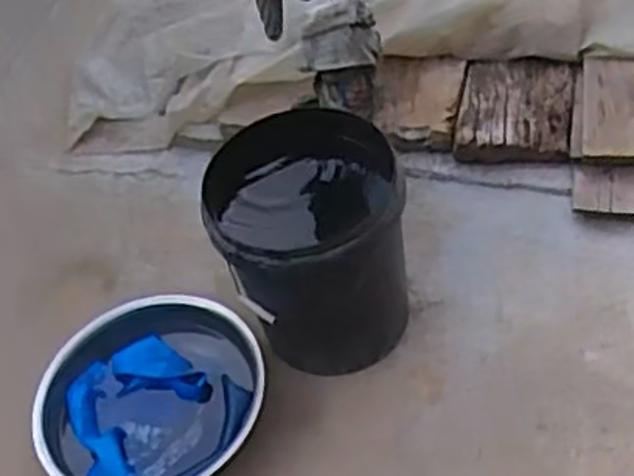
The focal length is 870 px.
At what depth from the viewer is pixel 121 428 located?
133.8 centimetres

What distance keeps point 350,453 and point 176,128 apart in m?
0.776

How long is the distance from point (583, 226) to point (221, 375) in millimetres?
690

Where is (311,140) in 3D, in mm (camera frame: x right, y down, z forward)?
(-8, -149, 1338)

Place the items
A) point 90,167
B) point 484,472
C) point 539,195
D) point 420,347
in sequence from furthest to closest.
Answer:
point 90,167, point 539,195, point 420,347, point 484,472

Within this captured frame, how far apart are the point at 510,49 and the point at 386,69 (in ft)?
0.810

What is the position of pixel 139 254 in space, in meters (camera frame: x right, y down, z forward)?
(-0.331, 0.030, 1.623)

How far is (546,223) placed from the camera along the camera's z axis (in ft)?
5.130

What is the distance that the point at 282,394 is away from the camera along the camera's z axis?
1.384 meters

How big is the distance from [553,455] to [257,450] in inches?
17.60

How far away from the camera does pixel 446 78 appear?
5.640 ft

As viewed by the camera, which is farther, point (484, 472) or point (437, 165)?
point (437, 165)

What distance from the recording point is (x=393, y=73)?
1.752 m

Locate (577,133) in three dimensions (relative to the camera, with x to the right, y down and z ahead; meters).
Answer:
(0.477, -0.192, 1.602)

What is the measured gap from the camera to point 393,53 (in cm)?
176.0

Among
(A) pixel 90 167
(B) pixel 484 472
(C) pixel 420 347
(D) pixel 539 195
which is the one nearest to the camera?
(B) pixel 484 472

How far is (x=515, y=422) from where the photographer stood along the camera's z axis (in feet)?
4.365

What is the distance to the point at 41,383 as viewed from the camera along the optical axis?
132.3 cm

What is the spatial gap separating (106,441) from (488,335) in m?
0.630

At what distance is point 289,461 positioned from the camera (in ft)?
4.406

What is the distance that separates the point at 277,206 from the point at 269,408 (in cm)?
32.0

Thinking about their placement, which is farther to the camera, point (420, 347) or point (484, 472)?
point (420, 347)

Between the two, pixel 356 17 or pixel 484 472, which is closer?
pixel 484 472
